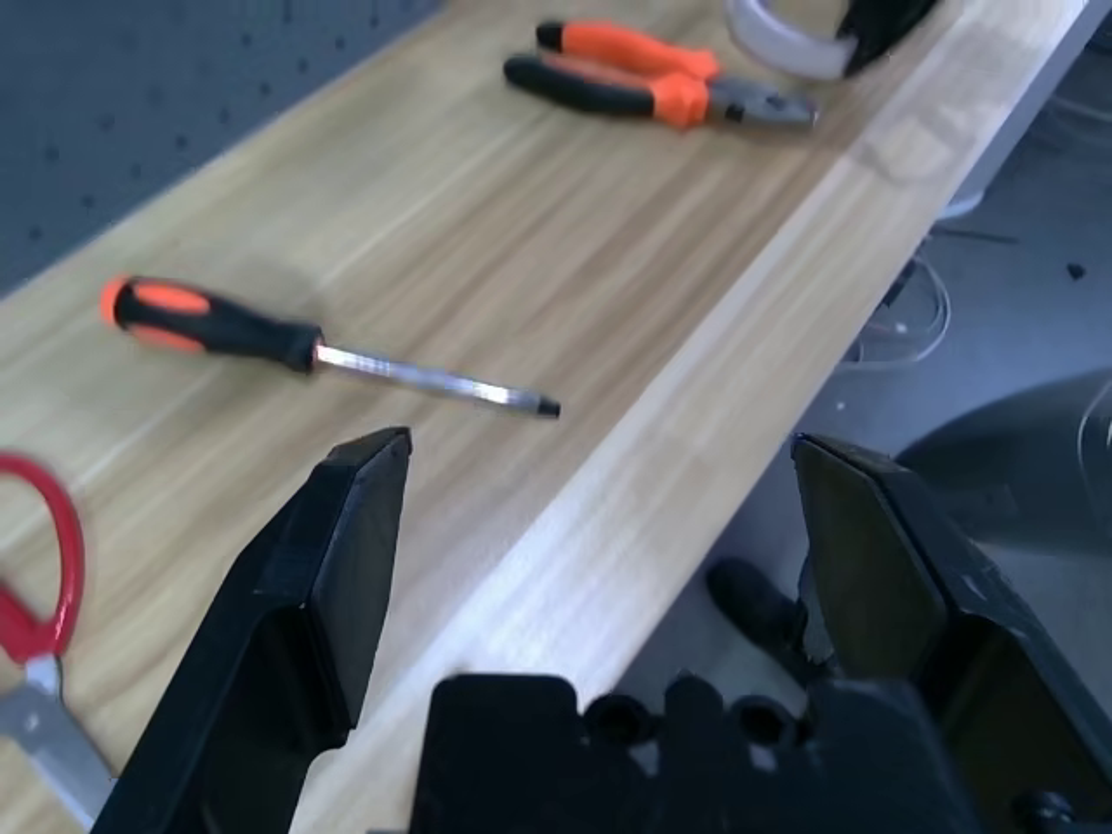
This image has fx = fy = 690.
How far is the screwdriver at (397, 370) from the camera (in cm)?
25.9
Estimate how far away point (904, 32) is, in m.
0.326
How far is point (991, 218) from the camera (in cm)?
113.8
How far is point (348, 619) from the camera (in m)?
0.092
